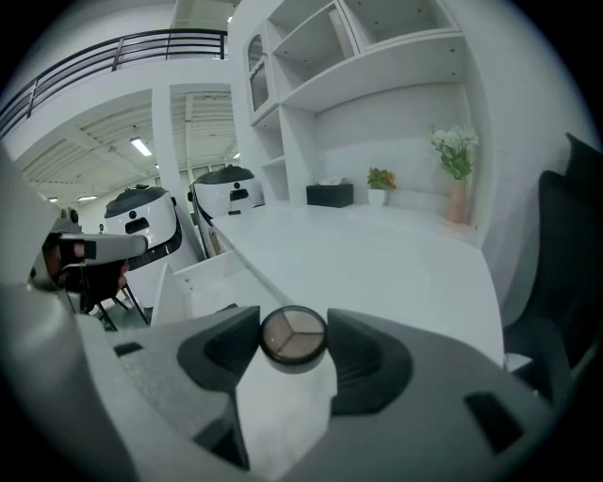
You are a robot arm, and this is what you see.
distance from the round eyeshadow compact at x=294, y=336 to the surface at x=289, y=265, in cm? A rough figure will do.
16 cm
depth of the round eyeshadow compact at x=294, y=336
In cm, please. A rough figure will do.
9 cm
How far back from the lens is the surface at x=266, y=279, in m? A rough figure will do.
0.22 m
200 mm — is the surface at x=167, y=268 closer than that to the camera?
No
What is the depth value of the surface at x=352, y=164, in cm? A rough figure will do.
61 cm
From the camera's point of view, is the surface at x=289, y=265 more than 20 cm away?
Yes
